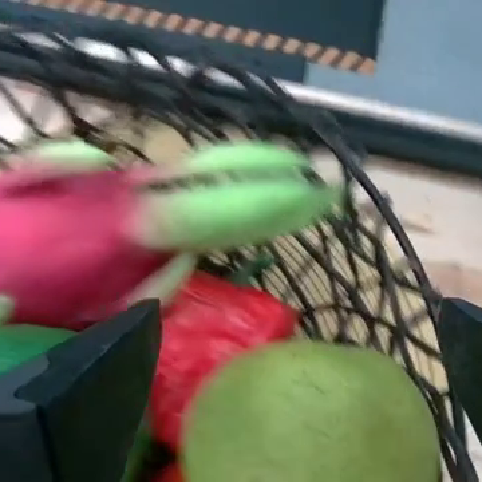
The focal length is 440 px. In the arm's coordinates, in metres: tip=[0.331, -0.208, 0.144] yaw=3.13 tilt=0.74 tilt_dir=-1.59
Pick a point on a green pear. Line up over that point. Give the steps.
Green pear: pixel (309, 417)
Going straight down, the gripper lands at: (289, 340)
Error right in the picture ≈ 0.005 m
Error up in the picture ≈ -0.024 m
Picture right, in the arm's axes = (cos(yaw), sin(yaw)) = (cos(3.13), sin(3.13)) = (-1.000, 0.012)
Picture up, in the arm's axes = (-sin(yaw), cos(yaw)) = (-0.012, -1.000)
Move = error right × picture right + error up × picture up = 0.005 × (-1.000, 0.012) + (-0.024) × (-0.012, -1.000) = (-0.005, 0.024) m
Goal = tip + move = (0.331, -0.208) + (-0.005, 0.024) = (0.326, -0.184) m
Distance to move = √((-0.005)² + 0.024²) = 0.025 m
Lined up to begin with (within 0.02 m)? 0.025 ≥ 0.02, so no
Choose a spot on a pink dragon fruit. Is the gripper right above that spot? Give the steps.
Pink dragon fruit: pixel (55, 241)
Going straight down, the gripper lands at: (289, 340)
Error right in the picture ≈ -0.081 m
Error up in the picture ≈ 0.034 m
Picture right, in the arm's axes = (cos(yaw), sin(yaw)) = (cos(3.13), sin(3.13)) = (-1.000, 0.012)
Picture up, in the arm's axes = (-sin(yaw), cos(yaw)) = (-0.012, -1.000)
Move = error right × picture right + error up × picture up = -0.081 × (-1.000, 0.012) + 0.034 × (-0.012, -1.000) = (0.081, -0.035) m
Goal = tip + move = (0.331, -0.208) + (0.081, -0.035) = (0.412, -0.243) m
Distance to move = √(0.081² + (-0.035)²) = 0.088 m
Lined up (within 0.02 m)? 0.088 ≥ 0.02, so no
